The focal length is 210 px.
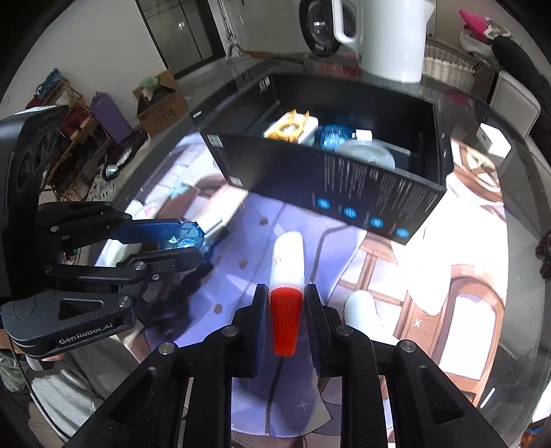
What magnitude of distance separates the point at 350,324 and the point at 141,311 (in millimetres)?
186

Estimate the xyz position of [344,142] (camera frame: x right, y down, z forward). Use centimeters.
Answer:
(6.0, -9.9, 19.5)

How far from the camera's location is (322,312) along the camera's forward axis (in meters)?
0.09

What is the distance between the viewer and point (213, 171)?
220mm

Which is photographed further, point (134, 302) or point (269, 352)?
point (269, 352)

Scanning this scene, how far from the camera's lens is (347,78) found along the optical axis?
152mm

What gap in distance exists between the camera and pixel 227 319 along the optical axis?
14.9 cm

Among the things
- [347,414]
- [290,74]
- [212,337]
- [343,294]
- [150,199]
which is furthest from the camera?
[150,199]

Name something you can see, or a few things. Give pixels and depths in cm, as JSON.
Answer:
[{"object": "open black cardboard box", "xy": [379, 203], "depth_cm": 12.5}, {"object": "red-capped tube", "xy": [288, 272], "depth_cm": 12.4}]

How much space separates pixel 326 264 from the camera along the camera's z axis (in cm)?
15.6

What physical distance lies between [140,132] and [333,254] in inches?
34.46

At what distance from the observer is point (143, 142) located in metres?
0.60

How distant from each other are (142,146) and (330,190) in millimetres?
784

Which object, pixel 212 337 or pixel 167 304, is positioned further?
pixel 167 304

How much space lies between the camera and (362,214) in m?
0.14

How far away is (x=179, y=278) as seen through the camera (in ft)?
0.56

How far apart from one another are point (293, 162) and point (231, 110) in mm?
89

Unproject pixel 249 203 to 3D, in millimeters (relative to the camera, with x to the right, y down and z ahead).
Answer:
(-33, -33, 191)
